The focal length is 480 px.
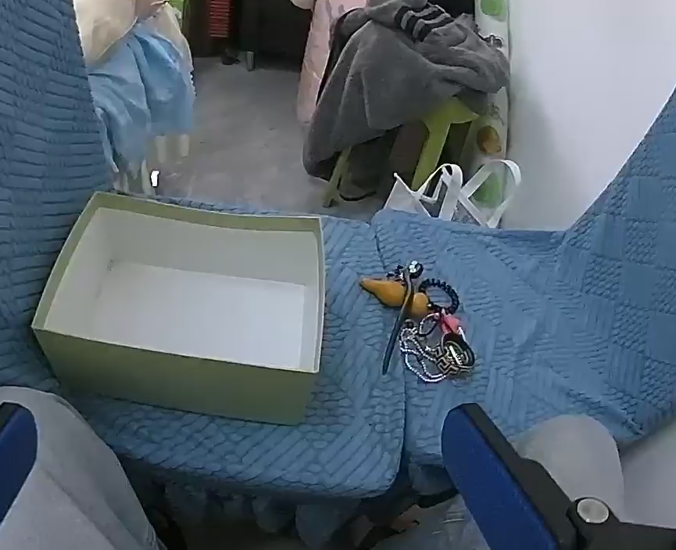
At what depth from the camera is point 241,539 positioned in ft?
2.375

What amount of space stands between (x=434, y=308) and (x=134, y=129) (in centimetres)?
50.6

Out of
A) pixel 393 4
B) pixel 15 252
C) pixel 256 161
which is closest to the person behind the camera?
pixel 15 252

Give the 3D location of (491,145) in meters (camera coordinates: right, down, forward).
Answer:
(0.394, -0.313, 1.130)

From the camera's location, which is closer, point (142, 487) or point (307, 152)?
point (142, 487)

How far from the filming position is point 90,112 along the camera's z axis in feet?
1.546

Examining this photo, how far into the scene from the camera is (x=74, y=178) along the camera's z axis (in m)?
0.449

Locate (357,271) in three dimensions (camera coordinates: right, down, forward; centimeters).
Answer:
(2.5, -0.5, 59.9)

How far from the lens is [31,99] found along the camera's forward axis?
13.69 inches

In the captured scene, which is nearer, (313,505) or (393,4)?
(313,505)

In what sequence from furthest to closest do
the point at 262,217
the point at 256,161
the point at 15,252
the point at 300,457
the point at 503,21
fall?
the point at 256,161
the point at 503,21
the point at 262,217
the point at 300,457
the point at 15,252

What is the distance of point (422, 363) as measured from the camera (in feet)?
1.736

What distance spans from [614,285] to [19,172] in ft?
2.505

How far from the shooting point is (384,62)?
3.139 ft

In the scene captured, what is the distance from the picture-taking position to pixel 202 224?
0.473 metres

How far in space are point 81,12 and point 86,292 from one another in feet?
1.250

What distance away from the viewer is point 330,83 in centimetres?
110.3

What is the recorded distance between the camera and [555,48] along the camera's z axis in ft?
3.063

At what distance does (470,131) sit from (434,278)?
67.3 centimetres

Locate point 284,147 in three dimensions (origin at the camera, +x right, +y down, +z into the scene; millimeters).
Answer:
(-158, -397, 1457)

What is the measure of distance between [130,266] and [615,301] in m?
0.675

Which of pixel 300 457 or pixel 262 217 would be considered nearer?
pixel 300 457

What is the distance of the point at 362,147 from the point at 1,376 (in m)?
1.020
